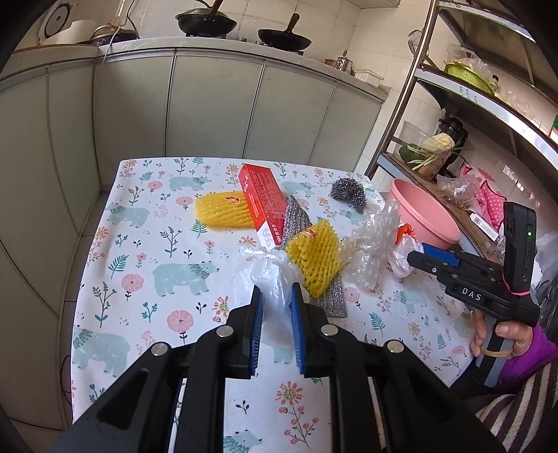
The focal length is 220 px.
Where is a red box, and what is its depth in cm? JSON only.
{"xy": [266, 202], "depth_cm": 25.1}
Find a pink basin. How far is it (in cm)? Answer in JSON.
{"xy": [427, 230], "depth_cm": 35.6}
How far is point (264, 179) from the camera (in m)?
0.280
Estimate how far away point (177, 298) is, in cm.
17.3
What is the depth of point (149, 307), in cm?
15.7
